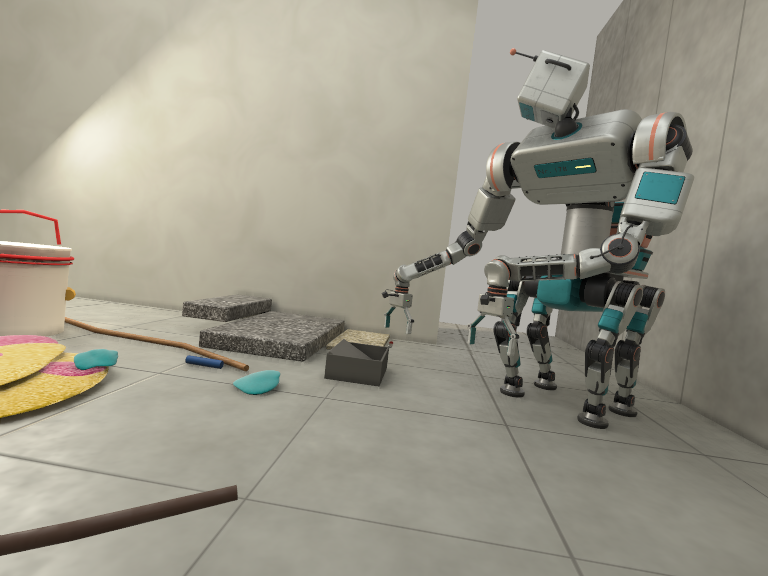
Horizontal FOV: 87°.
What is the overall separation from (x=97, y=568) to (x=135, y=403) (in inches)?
25.64

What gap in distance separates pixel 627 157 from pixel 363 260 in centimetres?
162.2

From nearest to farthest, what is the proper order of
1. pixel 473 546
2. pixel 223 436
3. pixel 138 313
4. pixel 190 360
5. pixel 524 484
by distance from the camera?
pixel 473 546, pixel 524 484, pixel 223 436, pixel 190 360, pixel 138 313

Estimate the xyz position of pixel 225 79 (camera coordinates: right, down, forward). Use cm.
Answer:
(-103.3, -135.9, 262.8)

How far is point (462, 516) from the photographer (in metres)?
0.788

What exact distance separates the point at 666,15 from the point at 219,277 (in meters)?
3.143

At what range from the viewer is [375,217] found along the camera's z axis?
2565 millimetres

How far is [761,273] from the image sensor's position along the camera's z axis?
1453mm

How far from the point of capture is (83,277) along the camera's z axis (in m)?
2.805

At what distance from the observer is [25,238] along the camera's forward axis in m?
2.839

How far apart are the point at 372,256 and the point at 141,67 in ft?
6.559

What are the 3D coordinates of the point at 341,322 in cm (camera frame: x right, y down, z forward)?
(-26.6, 21.6, 252.2)

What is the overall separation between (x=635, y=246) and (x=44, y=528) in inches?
52.83

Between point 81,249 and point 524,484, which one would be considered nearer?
point 524,484

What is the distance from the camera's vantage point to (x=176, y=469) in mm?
838

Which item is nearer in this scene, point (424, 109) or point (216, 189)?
point (424, 109)

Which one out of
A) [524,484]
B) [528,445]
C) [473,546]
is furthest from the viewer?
[528,445]

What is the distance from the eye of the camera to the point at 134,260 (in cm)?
275.8

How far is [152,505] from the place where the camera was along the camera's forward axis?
0.526 m

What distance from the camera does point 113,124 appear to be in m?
2.727

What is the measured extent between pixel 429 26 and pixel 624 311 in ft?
6.906

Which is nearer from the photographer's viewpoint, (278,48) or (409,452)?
(409,452)

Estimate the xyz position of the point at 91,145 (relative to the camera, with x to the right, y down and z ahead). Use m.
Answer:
(-1.997, -0.973, 2.752)
